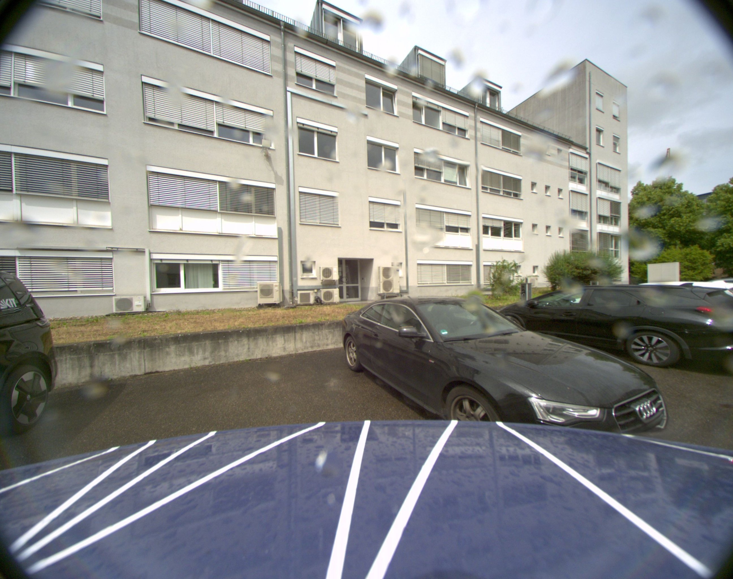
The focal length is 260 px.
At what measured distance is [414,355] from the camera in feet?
9.73

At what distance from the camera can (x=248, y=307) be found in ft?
34.0

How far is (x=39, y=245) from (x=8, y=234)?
667 millimetres

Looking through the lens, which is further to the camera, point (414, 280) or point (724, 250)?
point (724, 250)

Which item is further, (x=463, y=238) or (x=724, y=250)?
(x=724, y=250)

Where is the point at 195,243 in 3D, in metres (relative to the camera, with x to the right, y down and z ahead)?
(-6.41, -1.80, 9.55)

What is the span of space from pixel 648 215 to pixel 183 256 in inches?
1746

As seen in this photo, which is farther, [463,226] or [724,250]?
[724,250]

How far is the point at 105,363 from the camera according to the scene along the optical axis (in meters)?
4.41

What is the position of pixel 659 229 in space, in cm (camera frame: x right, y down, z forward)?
(3243, -698, 2866)

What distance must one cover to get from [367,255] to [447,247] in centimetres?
540

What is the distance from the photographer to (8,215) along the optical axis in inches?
300

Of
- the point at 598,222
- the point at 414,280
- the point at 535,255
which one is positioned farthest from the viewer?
the point at 598,222

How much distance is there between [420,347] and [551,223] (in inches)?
866

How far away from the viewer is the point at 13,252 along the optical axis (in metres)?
7.52

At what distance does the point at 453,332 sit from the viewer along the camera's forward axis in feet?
14.6

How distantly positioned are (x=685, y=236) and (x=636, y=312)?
3979 cm

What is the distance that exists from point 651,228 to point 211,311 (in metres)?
44.0

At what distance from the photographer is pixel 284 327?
6.47 metres

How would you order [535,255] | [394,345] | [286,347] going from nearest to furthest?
[394,345], [286,347], [535,255]

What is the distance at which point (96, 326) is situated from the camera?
7.11 m

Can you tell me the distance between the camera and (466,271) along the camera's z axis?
19.1 meters

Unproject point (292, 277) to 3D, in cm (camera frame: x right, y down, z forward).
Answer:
(-324, -64, 1110)
